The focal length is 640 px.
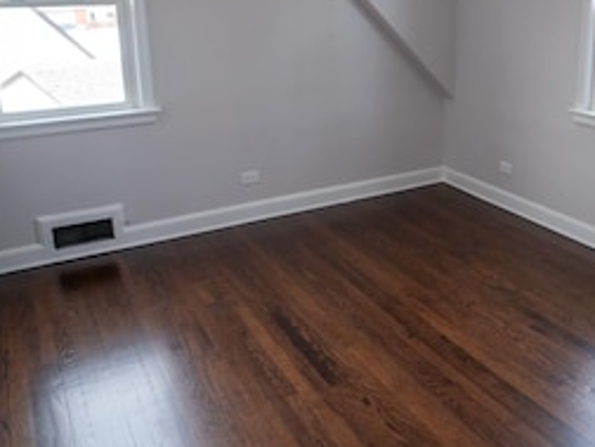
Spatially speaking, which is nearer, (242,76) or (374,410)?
(374,410)

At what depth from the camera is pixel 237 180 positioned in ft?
14.9

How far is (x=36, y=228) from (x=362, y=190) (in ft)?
6.80

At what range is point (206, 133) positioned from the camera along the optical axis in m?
4.36

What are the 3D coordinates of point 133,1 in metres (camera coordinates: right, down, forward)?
(-0.89, -1.29, 3.94)

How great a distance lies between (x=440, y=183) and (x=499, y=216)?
0.84m

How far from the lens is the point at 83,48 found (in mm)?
4016

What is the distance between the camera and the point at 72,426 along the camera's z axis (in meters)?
2.81

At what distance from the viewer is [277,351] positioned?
3.10 meters

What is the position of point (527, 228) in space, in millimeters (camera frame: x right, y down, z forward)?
(1572, 48, 4195)

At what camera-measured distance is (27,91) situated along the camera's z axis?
3.98 metres

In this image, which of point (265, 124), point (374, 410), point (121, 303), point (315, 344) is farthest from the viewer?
point (265, 124)

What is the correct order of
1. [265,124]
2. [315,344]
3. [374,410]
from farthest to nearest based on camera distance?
[265,124]
[315,344]
[374,410]

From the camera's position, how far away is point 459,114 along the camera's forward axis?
4.90 m

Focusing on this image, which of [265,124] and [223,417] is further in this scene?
[265,124]

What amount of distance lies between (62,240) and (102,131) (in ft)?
2.15

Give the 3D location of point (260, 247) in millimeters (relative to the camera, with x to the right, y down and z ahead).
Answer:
(-181, 132, 4216)

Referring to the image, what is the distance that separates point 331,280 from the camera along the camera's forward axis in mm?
3716

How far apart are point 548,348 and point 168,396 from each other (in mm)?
1628

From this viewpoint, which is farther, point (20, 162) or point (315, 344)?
point (20, 162)

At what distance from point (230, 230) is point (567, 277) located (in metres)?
2.21

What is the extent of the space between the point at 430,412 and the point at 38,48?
2.90 m

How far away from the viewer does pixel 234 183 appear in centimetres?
454
